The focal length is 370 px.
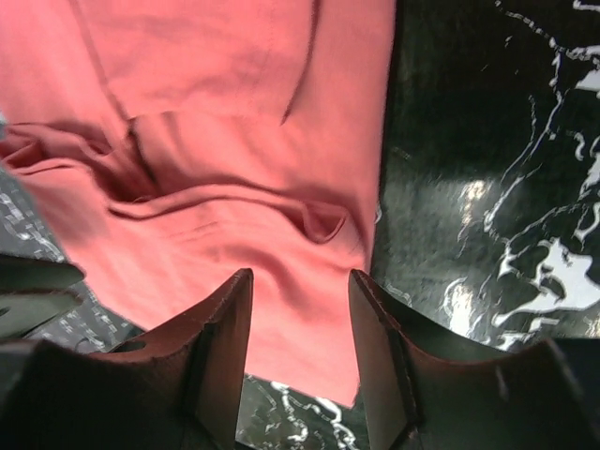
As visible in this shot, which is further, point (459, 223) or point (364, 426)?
point (364, 426)

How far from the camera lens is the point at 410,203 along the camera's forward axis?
0.543 ft

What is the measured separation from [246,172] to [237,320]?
91 millimetres

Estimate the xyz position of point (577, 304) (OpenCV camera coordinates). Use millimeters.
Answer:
(122, 33, 161)

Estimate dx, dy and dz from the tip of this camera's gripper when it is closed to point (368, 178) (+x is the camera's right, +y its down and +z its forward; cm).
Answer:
(3.0, -4.1, 1.1)

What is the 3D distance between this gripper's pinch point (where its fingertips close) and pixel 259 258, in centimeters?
6.4

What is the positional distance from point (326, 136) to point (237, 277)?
0.070 m

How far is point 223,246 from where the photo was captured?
8.53 inches

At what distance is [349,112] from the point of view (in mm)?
147

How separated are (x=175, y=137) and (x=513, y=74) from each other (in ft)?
0.498

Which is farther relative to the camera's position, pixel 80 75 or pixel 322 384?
pixel 322 384

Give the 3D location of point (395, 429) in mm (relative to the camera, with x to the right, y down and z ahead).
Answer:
(19, 42, 77)

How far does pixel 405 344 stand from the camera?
7.6 cm

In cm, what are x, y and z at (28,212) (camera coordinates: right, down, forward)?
(-24.9, -1.5, 32.9)

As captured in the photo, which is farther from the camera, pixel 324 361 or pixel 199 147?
pixel 324 361

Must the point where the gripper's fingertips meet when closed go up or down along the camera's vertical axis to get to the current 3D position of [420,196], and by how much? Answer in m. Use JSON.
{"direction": "up", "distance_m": 0.034}

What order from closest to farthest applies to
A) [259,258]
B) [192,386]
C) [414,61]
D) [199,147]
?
[192,386] < [414,61] < [199,147] < [259,258]

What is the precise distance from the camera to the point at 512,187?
0.143m

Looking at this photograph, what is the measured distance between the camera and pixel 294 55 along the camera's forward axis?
138 millimetres

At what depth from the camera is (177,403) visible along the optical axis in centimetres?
6.2

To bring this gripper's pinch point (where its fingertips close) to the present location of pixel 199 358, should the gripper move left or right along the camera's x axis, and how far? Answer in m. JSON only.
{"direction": "left", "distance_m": 0.019}

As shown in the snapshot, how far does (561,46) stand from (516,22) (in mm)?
16

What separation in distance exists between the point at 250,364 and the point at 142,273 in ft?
0.345

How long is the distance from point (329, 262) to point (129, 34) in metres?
0.139

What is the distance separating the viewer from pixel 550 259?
154 millimetres

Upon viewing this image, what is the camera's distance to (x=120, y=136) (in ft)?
0.631

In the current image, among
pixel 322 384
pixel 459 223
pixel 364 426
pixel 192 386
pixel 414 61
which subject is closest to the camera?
pixel 192 386
